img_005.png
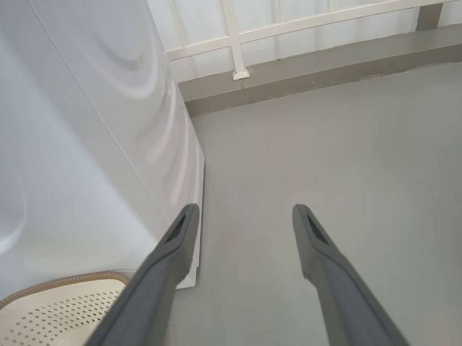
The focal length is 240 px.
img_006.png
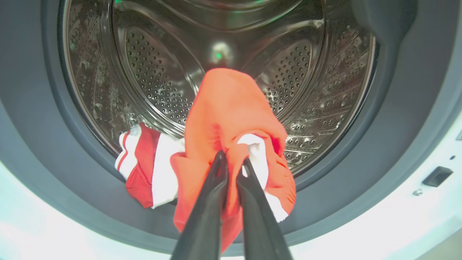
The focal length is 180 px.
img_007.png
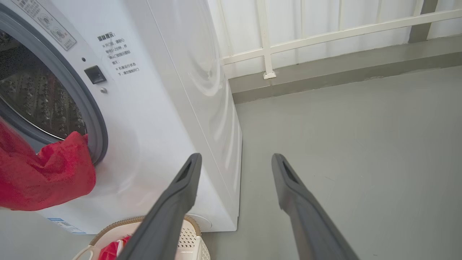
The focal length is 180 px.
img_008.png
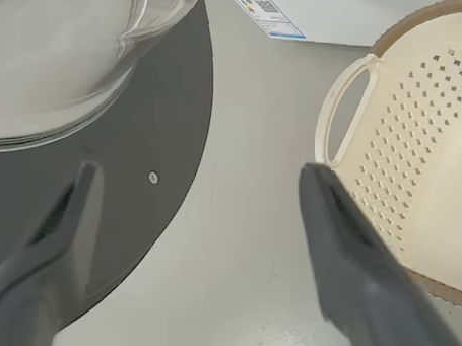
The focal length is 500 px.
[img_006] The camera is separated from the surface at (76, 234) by 16 cm.
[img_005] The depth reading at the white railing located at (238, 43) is 92 cm.
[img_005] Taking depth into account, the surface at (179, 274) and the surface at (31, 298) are 49 cm apart.
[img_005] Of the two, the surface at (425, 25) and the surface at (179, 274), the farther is the surface at (425, 25).
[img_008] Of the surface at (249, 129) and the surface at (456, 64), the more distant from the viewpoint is the surface at (249, 129).
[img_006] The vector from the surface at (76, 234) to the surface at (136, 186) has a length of 7 cm.
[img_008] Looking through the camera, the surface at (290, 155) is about 62 cm away.
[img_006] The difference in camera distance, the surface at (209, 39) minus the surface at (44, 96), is 28 cm.
